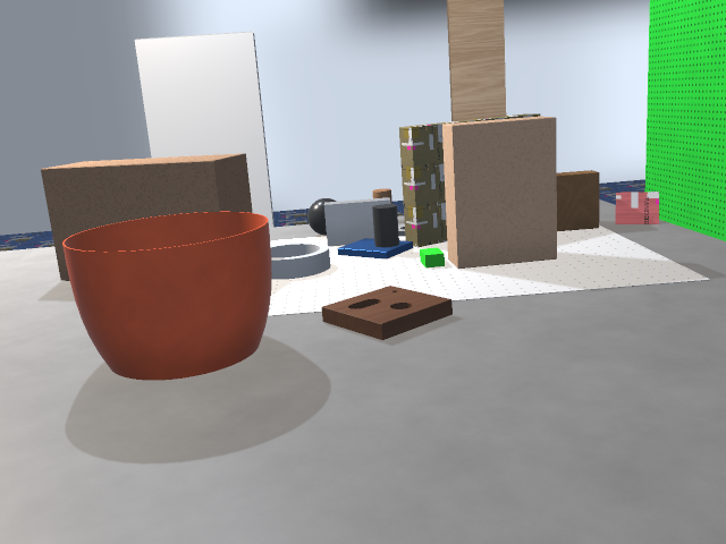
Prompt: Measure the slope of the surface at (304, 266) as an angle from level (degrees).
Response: 90

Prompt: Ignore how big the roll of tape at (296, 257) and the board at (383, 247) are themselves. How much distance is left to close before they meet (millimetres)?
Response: 35

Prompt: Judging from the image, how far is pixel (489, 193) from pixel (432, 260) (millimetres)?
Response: 103

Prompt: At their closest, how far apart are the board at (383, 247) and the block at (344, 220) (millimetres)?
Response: 6

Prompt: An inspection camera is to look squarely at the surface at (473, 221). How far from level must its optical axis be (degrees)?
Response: 0

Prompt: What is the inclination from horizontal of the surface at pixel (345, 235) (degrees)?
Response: 90

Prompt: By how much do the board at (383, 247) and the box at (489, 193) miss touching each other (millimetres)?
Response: 77

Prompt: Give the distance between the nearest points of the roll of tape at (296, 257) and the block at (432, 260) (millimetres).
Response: 112

